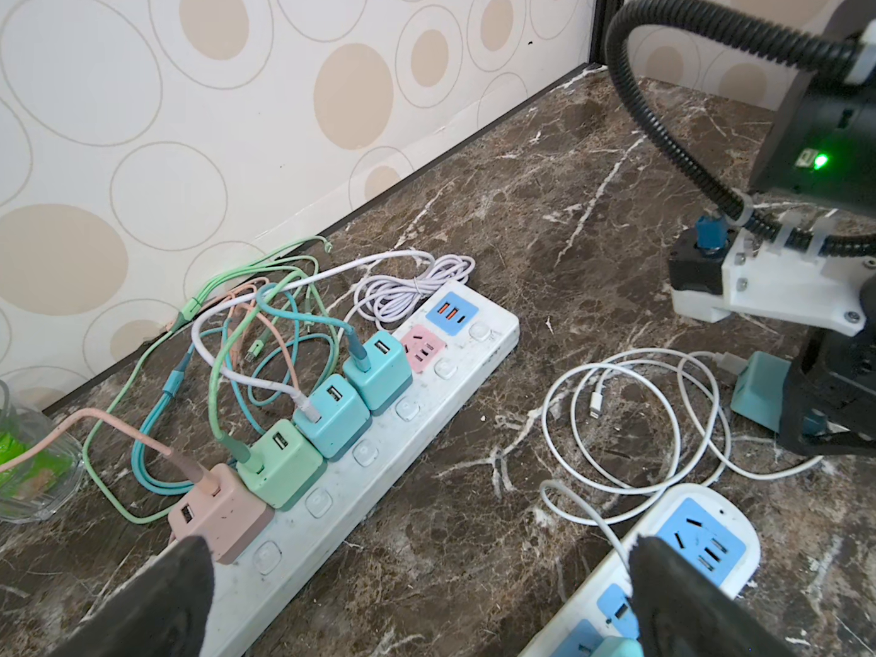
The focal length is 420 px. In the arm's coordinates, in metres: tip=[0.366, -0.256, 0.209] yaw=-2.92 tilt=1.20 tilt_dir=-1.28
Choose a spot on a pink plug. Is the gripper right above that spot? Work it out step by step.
Pink plug: at (221, 509)
Going straight down, the gripper lands at: (483, 653)
Error right in the image: about -0.138 m
Error up in the image: about 0.058 m
Image right, in the arm's axes = (cos(yaw), sin(yaw)) = (cos(-2.92), sin(-2.92)) = (-0.976, -0.220)
Image up, in the arm's axes = (-sin(yaw), cos(yaw)) = (0.220, -0.976)
Move = error right * image right + error up * image up = -0.138 * (-0.976, -0.220) + 0.058 * (0.220, -0.976) = (0.147, -0.026) m
Goal = tip + move = (0.366, -0.256) + (0.147, -0.026) = (0.513, -0.282) m
Length of the move = sqrt(0.147^2 + (-0.026)^2) = 0.149 m
Lined up (within 0.02 m)? 0.149 >= 0.02, so no
